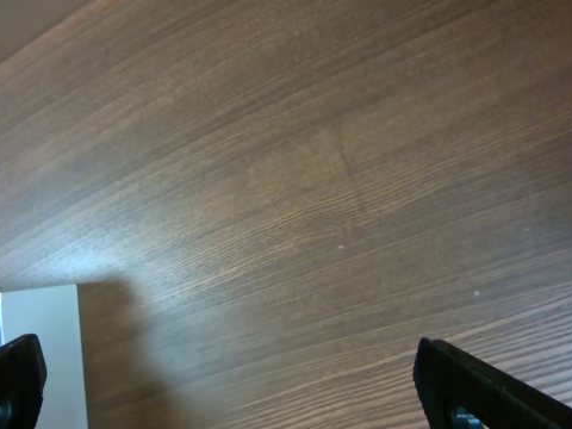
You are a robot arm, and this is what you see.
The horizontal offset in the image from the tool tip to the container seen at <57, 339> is 19.0 cm to the left.
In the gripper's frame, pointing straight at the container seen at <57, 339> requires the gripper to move down.
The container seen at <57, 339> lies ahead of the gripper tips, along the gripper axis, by 23.5 cm.
